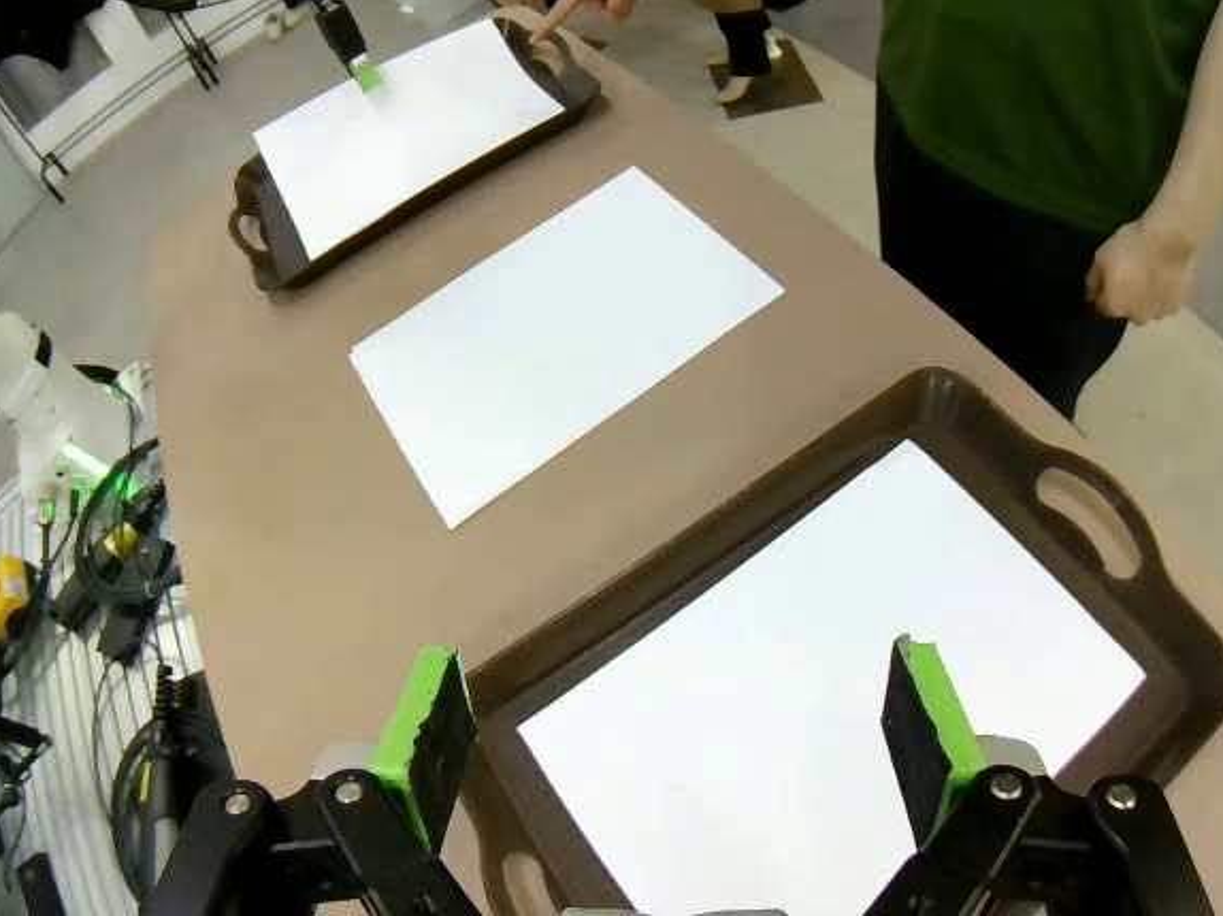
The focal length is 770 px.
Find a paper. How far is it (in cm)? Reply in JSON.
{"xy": [576, 318], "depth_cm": 58.5}
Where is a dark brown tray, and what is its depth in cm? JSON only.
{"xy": [936, 410], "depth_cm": 46.8}
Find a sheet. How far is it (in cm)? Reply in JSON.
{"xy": [350, 154], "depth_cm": 78.0}
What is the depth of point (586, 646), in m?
0.434
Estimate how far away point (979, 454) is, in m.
0.453
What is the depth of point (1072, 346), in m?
0.774
